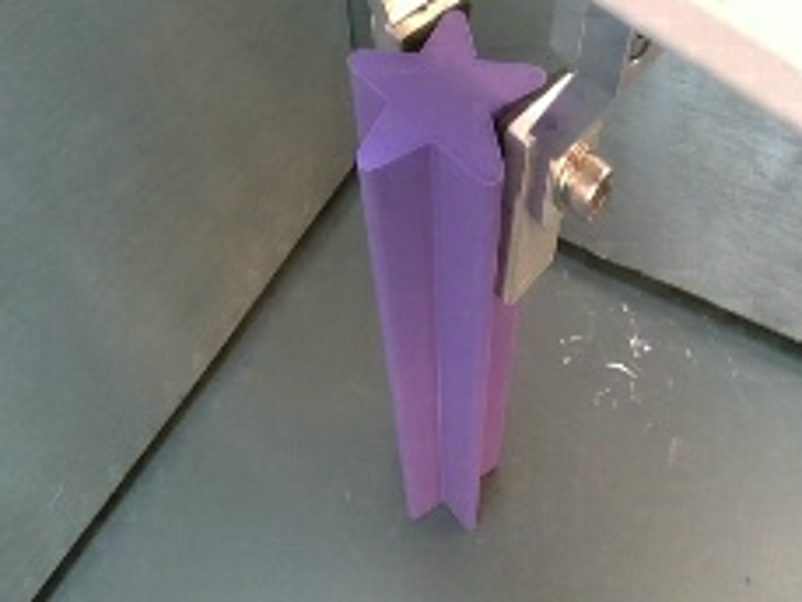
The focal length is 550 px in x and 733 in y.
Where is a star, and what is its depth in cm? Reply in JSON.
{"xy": [443, 96], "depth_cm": 13.4}
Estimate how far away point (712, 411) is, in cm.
24.9
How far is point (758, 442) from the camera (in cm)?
24.0
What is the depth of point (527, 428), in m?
0.249
